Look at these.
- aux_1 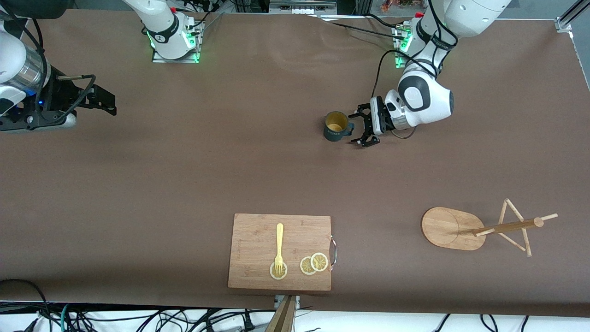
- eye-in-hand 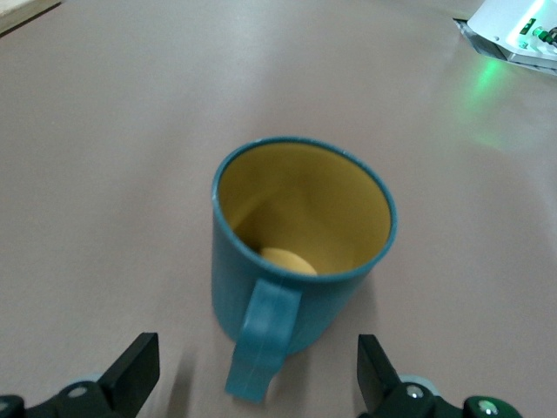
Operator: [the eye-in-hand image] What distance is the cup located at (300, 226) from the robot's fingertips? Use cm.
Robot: 7.6 centimetres
